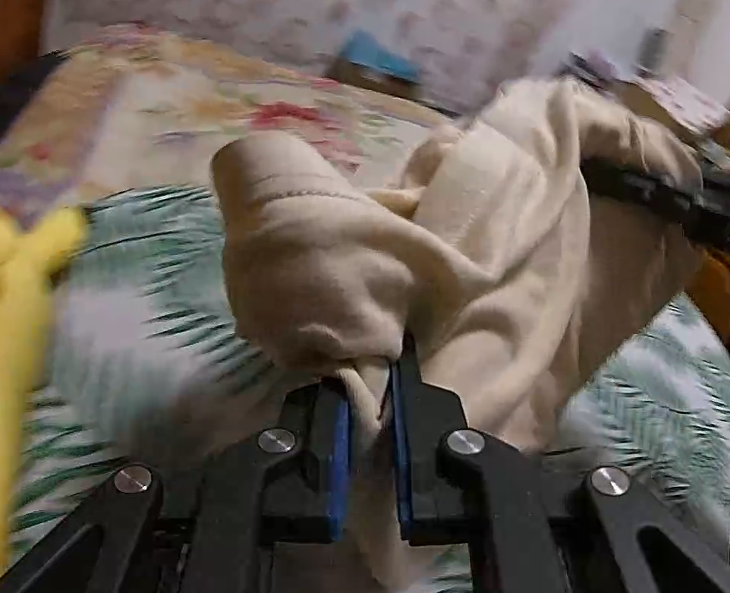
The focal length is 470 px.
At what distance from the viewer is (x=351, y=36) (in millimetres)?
1725

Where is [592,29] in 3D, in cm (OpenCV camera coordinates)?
(109.5, -124.3, 178.9)

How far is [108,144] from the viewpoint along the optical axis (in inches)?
25.87

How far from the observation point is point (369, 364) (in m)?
0.103

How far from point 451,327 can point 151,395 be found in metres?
0.162

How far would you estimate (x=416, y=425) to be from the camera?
87 millimetres

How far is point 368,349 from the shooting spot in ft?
0.334

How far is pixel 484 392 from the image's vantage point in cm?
12.5

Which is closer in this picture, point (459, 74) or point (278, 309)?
point (278, 309)

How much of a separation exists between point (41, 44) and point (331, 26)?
1215 mm

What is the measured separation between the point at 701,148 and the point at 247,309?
2115mm

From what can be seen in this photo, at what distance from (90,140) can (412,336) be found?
2.414ft

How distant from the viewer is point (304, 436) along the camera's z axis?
8.5cm

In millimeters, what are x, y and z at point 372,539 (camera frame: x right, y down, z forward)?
(2, 73, 128)

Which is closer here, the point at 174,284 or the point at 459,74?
the point at 174,284

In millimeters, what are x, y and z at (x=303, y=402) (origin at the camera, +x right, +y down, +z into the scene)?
(-13, 22, 96)

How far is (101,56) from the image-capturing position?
0.833 metres

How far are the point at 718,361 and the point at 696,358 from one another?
0.194 ft

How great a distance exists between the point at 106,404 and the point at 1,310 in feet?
0.691

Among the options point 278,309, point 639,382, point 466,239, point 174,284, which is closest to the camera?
point 278,309

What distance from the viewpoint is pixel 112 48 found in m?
0.878

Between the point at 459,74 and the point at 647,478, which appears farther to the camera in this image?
the point at 459,74

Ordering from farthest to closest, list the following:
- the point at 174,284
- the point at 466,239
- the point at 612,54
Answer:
1. the point at 612,54
2. the point at 174,284
3. the point at 466,239
